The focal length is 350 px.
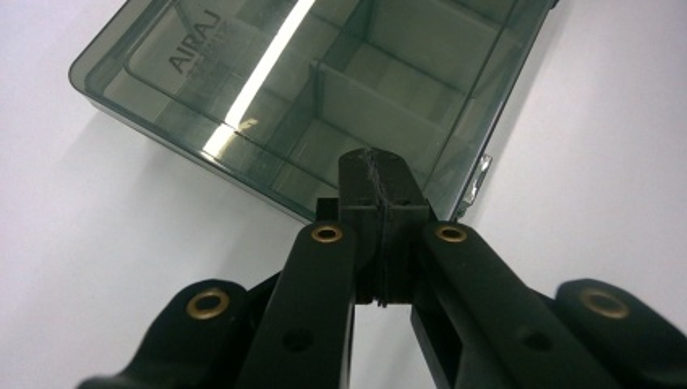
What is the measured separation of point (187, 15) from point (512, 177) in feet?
0.514

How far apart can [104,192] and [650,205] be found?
25.5 cm

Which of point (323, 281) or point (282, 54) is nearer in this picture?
point (323, 281)

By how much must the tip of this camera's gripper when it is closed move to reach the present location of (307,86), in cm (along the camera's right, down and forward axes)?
(-1.8, -3.5, 2.1)

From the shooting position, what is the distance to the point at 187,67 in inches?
4.91

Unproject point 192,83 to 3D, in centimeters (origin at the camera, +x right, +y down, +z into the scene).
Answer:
(-5.3, -3.9, 12.3)

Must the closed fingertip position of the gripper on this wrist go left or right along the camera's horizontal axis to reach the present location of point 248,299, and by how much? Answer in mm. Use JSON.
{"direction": "left", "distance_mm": 22}

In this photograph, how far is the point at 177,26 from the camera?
130 millimetres

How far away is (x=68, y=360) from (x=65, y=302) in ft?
0.074

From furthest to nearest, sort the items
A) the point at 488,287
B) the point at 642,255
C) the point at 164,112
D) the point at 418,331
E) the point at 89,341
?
the point at 642,255, the point at 89,341, the point at 164,112, the point at 418,331, the point at 488,287

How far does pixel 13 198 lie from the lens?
0.149 m

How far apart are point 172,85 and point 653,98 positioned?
0.232m

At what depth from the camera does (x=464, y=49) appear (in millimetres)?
150

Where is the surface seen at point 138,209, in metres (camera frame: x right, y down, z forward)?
(-0.089, 0.007, 0.152)

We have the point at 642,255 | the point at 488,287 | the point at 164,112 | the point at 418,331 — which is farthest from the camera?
the point at 642,255

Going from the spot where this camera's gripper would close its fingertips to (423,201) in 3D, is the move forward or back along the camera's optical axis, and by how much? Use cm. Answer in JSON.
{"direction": "back", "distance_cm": 2.1}

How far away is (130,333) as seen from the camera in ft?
0.460

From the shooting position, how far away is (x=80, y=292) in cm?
14.2

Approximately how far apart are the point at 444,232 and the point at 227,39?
0.106 metres

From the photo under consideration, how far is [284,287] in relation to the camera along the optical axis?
0.205 ft

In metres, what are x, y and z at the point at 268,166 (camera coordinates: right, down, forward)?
(-0.025, -0.010, 0.118)

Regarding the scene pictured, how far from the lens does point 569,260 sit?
0.527 feet

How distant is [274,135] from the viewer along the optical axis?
4.77 inches

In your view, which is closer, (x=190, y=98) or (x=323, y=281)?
(x=323, y=281)

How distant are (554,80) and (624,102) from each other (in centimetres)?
3.8

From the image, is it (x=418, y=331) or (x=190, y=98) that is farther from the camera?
(x=190, y=98)

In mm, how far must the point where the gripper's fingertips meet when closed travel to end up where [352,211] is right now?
24
